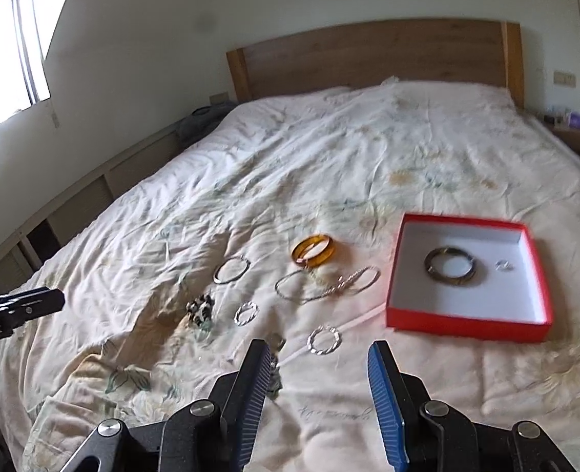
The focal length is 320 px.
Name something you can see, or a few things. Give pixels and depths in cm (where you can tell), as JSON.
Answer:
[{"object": "thin silver hoop", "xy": [232, 271]}, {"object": "amber bangle", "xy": [315, 249]}, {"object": "small clear ring", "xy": [502, 266]}, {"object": "silver chain", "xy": [327, 283]}, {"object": "red box", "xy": [465, 326], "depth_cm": 29.9}, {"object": "dark bangle", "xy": [451, 266]}]

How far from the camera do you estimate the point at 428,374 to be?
0.287 m

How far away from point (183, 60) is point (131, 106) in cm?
62.4

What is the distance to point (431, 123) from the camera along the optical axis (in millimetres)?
1060

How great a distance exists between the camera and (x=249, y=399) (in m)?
0.081

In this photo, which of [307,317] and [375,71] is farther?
[375,71]

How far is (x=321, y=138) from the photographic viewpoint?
42.02 inches

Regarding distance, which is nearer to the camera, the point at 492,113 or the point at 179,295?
the point at 179,295

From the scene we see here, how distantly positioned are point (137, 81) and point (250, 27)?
32.07 inches

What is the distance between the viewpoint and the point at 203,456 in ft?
0.194

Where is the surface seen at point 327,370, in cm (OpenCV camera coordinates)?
(4.1, 15.3, 33.5)

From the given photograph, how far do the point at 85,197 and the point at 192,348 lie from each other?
1551mm

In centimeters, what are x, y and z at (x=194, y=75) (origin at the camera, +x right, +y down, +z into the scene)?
(-73.5, -122.3, 210.2)

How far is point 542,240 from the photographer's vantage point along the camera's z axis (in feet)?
1.262

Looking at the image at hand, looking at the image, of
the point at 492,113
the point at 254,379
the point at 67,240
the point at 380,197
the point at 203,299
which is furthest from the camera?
the point at 67,240

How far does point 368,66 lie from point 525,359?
72.77 inches

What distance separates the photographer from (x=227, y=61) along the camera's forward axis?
6.447ft

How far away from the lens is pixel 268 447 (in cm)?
26.9
